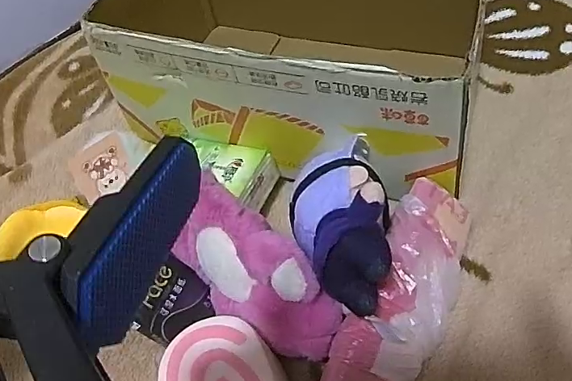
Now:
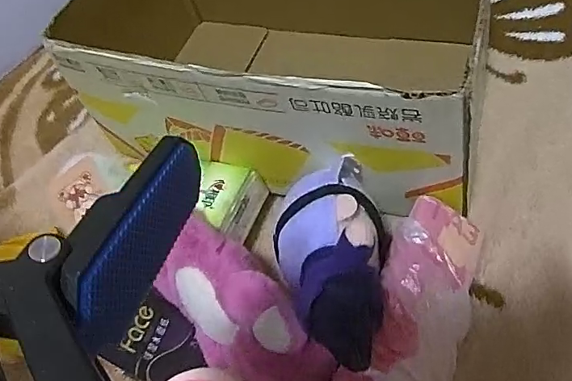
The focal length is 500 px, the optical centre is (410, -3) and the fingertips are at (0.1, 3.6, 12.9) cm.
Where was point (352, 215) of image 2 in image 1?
[363, 182]
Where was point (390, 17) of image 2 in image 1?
[395, 28]
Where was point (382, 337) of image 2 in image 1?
[385, 292]
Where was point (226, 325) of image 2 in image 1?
[243, 280]
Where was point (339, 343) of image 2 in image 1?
[347, 295]
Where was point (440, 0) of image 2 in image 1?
[441, 13]
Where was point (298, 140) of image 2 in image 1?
[315, 122]
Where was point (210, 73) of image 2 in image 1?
[246, 55]
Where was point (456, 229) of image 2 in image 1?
[449, 208]
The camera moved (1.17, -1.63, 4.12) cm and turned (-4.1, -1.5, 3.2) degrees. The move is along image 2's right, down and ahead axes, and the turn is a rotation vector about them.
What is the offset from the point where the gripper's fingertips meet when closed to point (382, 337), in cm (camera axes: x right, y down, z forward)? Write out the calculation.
Same point in image 1: (385, 292)
Lens distortion: too large to triangulate
Depth ≈ 16.6 cm
Right of the camera ≈ -1.1 cm
Down from the camera ≈ 13.6 cm
Offset = (right, down, depth) − fingertips = (-1.1, 13.6, 16.6) − (0.1, 3.6, 12.9) = (-1.2, 10.0, 3.7) cm
Between the fingers? no
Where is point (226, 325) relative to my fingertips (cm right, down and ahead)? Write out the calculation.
Same point in image 1: (243, 280)
Lens distortion: too large to triangulate
Depth ≈ 16.8 cm
Right of the camera ≈ -7.8 cm
Down from the camera ≈ 14.0 cm
Offset = (right, down, depth) − fingertips = (-7.8, 14.0, 16.8) − (0.1, 3.6, 12.9) = (-7.9, 10.4, 3.9) cm
Between the fingers? no
